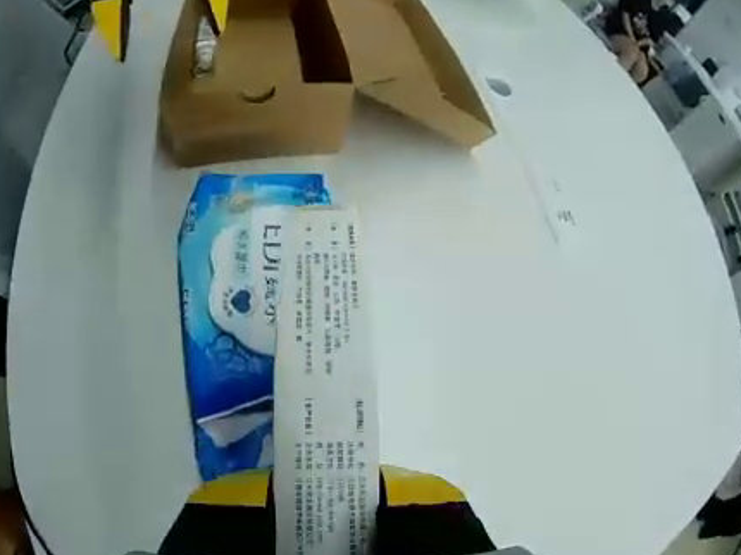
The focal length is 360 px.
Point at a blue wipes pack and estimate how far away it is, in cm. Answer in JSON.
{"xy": [240, 333], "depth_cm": 24.0}
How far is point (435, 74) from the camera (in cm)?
35.8
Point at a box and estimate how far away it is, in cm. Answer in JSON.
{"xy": [271, 49], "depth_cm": 36.4}
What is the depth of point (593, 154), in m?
0.391
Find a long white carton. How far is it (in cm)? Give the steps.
Position in the image: (319, 367)
Edge pixels: (275, 405), (376, 399)
Size in pixels = sqrt((376 - 275)^2 + (405 - 399)^2) = 101 px
Actual size: about 2.7 cm
Distance from the camera = focal length * actual size / size in pixels = 360 * 2.7 / 101 = 9.6 cm
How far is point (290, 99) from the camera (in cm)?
24.8
